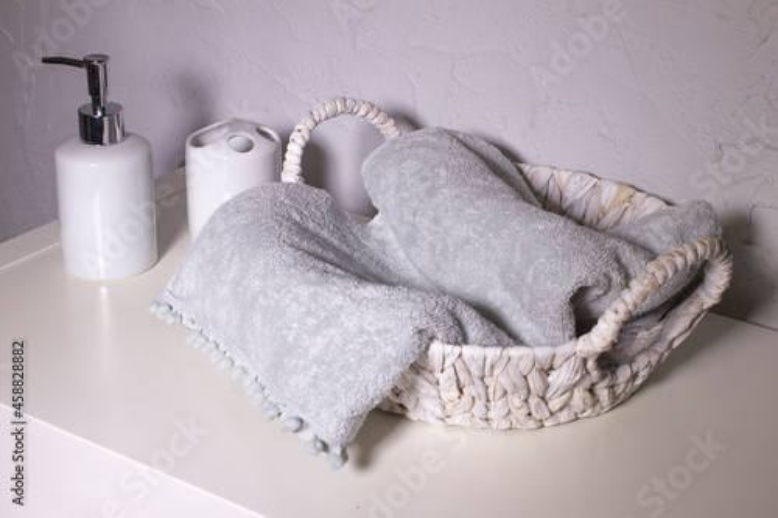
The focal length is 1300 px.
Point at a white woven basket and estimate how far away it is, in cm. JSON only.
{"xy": [568, 363], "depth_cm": 85.7}
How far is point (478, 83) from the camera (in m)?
1.082
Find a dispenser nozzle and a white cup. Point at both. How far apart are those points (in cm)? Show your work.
Dispenser nozzle: at (100, 108), depth ≈ 102.2 cm
White cup: at (227, 165), depth ≈ 106.1 cm
Gap in the image plane ≈ 10.5 cm
Depth gap = 106.1 - 102.2 = 3.9 cm
Distance = √(gap in the image plane² + depth gap²) = √(10.5² + 3.9²) = 11.2 cm
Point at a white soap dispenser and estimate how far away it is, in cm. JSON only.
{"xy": [105, 187], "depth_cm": 102.0}
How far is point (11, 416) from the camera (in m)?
0.906
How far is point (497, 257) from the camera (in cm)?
92.1
